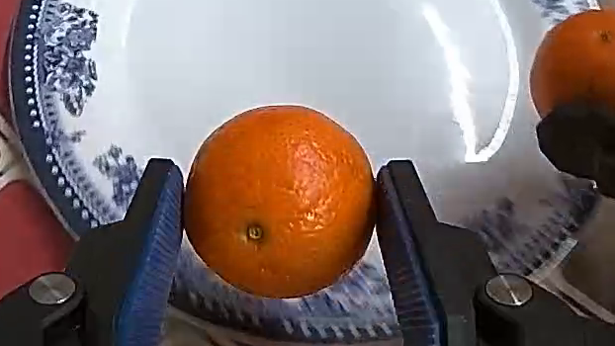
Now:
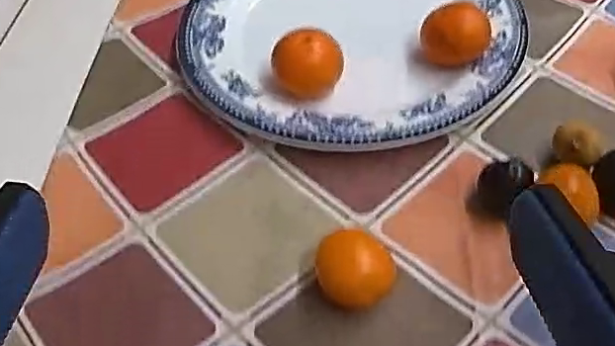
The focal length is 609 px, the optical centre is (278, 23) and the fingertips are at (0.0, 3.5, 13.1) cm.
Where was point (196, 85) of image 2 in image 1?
[48, 175]
